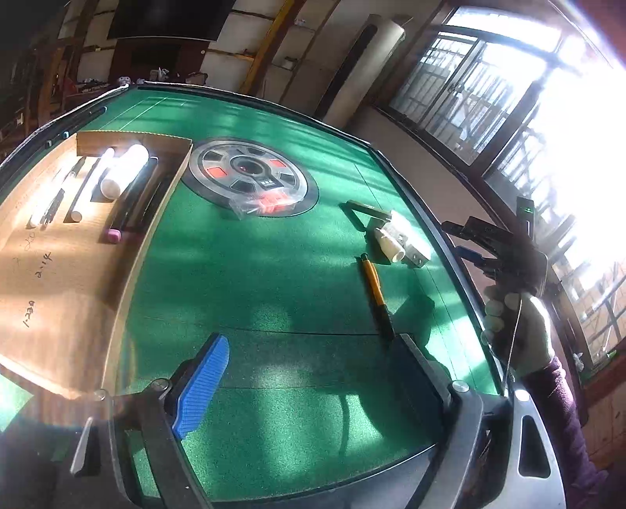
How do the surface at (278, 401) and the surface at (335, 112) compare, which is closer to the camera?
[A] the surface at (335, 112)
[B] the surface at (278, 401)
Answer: B
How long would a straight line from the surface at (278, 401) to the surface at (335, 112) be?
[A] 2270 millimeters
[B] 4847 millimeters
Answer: A
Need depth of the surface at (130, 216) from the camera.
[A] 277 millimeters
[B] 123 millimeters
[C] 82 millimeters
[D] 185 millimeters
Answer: D
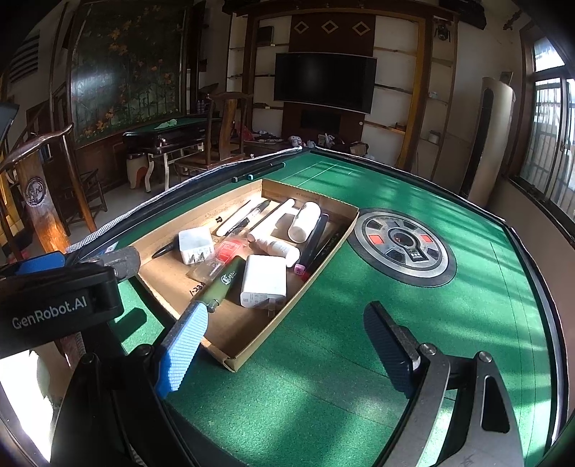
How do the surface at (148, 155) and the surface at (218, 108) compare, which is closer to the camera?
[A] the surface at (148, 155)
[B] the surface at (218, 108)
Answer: A
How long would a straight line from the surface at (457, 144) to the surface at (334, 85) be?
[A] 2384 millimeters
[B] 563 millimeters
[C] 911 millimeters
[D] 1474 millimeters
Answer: D
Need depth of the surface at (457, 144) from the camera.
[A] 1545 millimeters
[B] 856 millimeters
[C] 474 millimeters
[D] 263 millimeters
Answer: A
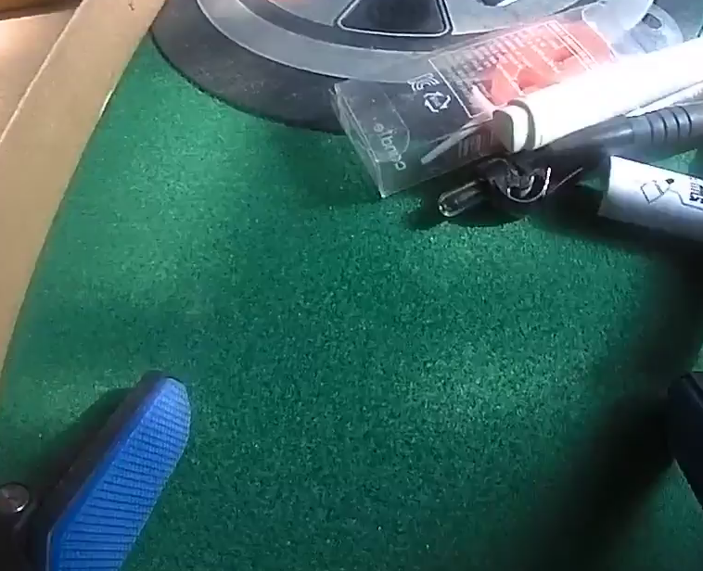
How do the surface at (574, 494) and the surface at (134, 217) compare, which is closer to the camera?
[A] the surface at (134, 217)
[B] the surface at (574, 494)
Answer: B
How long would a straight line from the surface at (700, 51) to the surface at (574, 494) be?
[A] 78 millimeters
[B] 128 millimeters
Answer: B
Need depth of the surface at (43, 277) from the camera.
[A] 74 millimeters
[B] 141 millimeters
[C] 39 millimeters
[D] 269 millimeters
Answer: B
